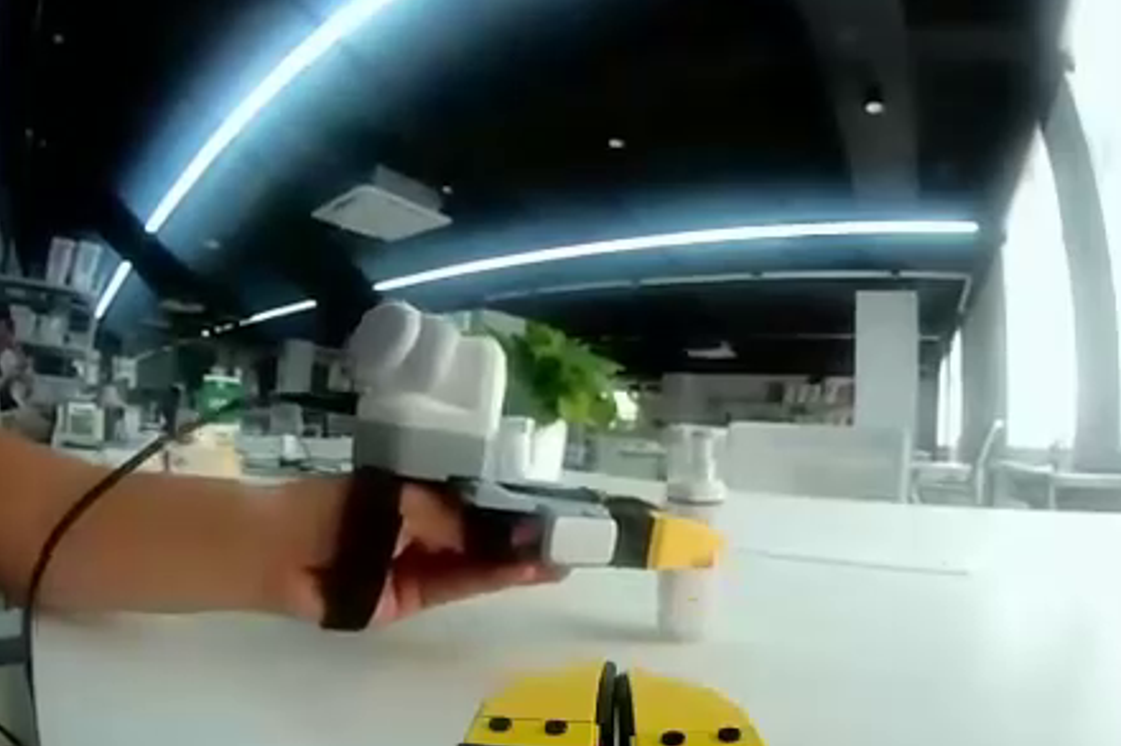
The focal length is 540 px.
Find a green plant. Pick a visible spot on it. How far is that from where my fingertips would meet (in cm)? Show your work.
Where the fingertips would meet: at (673, 630), depth ≈ 12.8 cm
Green plant: at (564, 380), depth ≈ 97.7 cm
Forward = object depth - fingertip depth = 97.7 - 12.8 = 84.9 cm
Right of the fingertips ≈ -12.7 cm
Down from the fingertips ≈ -10.9 cm
Distance = √(forward² + right² + down²) = √(84.9² + (-12.7)² + (-10.9)²) = 86.5 cm
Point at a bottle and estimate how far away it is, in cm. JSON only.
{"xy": [689, 594], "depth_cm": 29.0}
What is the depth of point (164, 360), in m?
4.046
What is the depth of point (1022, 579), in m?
0.389
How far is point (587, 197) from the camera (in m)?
3.633
